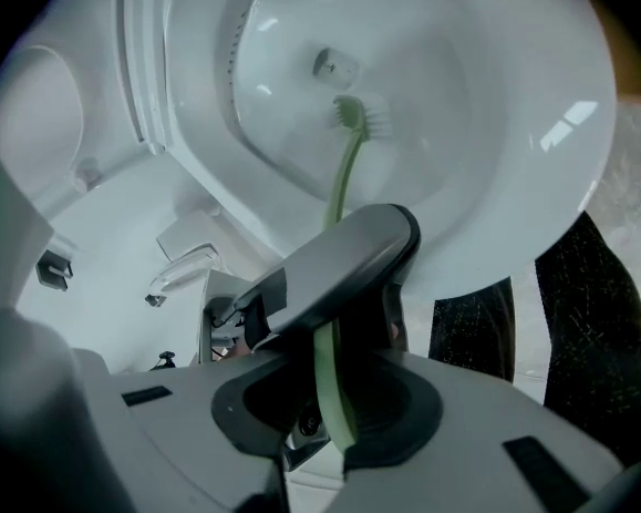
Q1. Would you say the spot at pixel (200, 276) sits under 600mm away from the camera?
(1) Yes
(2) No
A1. 2

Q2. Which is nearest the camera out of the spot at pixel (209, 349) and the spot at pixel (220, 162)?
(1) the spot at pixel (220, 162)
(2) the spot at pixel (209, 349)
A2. 2

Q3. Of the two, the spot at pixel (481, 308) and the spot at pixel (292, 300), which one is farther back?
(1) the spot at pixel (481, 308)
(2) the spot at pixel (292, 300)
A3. 1

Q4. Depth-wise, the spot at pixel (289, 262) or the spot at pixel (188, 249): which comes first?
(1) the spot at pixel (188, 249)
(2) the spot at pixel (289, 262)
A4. 2

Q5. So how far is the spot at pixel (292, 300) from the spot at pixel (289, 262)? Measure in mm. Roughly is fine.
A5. 19mm.

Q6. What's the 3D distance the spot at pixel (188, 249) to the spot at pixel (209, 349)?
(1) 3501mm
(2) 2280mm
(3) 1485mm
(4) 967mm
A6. 4

